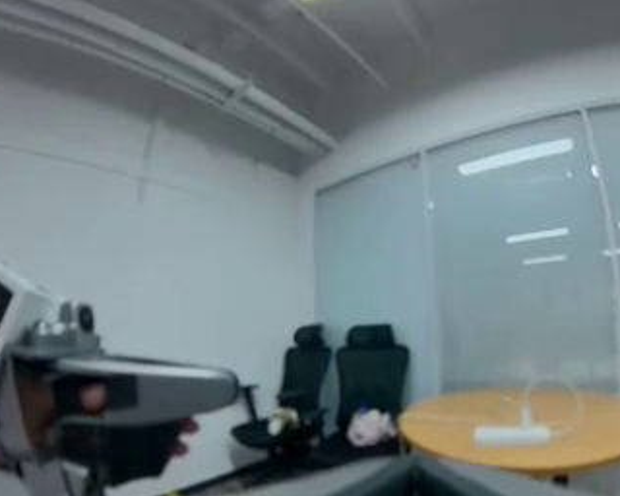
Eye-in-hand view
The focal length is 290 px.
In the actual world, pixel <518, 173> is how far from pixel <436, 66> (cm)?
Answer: About 122 centimetres.
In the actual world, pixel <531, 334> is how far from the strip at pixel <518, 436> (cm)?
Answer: About 90 centimetres.
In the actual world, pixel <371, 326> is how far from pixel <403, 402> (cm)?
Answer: About 57 centimetres.
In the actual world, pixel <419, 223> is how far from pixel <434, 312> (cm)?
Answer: About 62 centimetres.
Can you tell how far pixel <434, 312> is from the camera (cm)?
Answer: About 165 centimetres.
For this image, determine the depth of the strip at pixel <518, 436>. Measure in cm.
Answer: About 53 centimetres.
